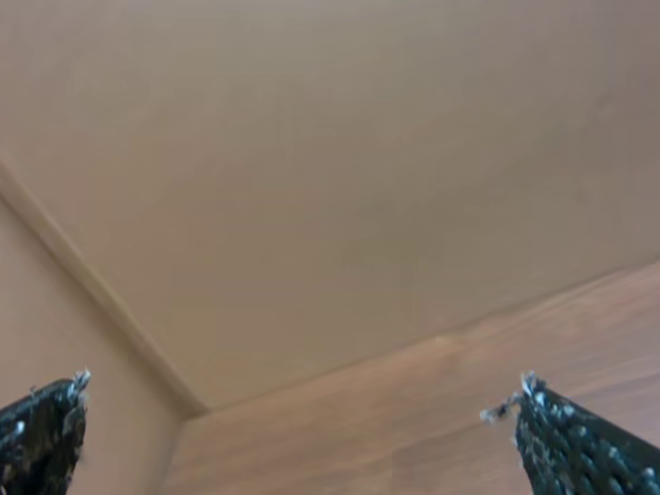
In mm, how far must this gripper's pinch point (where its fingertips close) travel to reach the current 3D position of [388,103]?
479

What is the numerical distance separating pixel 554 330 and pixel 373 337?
0.817 ft

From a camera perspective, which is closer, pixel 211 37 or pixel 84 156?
pixel 211 37

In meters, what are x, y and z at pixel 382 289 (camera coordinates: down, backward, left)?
(0.061, -0.651, -0.075)

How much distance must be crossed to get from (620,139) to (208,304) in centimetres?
58.8

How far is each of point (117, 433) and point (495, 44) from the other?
752mm

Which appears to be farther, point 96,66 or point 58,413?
point 96,66

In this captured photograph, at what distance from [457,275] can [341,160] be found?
0.232 m

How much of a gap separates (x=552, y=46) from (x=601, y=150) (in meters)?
0.140

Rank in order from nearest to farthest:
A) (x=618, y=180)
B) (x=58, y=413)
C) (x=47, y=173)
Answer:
(x=58, y=413) < (x=618, y=180) < (x=47, y=173)

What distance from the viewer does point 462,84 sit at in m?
0.509

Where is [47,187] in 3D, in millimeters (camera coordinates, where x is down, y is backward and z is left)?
(-84, -605, 399)

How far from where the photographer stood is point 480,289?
0.641 m

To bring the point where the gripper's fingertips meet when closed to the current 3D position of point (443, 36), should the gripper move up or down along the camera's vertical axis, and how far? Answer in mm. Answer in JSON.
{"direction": "up", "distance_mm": 261}

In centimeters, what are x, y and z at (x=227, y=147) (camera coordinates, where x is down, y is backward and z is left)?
(-12.6, -56.0, 13.0)

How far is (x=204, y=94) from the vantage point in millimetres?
529

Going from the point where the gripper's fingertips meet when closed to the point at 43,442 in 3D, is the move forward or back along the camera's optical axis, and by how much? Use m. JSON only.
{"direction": "back", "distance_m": 0.017}

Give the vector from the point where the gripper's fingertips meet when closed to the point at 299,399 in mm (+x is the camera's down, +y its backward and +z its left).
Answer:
(208, -614, 44)

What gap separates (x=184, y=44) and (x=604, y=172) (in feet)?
1.697

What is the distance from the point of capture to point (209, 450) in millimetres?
709

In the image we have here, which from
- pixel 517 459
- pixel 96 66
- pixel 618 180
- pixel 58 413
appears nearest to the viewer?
pixel 58 413

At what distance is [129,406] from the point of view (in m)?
0.727

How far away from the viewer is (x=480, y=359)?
60.2 cm

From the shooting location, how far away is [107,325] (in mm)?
724

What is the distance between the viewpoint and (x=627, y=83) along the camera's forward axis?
50.1 centimetres

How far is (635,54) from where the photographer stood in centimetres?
48.7
